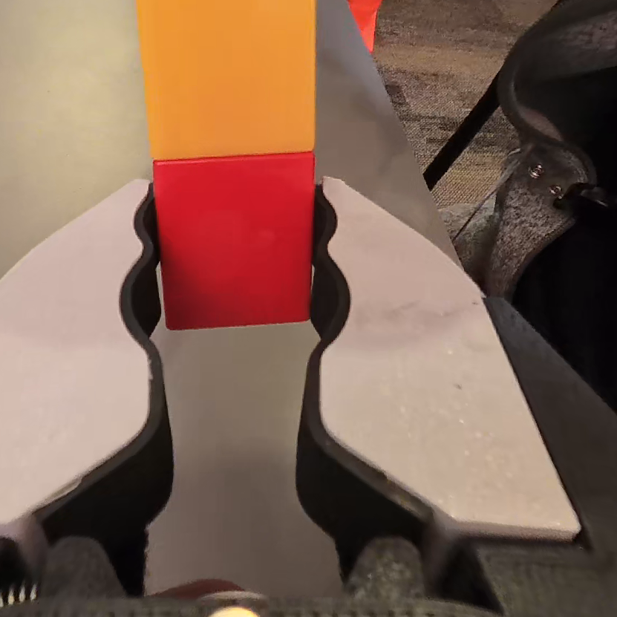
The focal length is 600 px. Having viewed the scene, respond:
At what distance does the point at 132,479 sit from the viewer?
0.070m

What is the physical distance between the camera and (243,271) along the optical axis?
12.1 cm

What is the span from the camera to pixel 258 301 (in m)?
0.125

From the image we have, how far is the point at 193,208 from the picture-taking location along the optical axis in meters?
0.113

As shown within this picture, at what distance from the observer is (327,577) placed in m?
0.216

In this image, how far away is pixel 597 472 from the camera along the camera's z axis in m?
0.075

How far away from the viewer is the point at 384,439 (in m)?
0.075
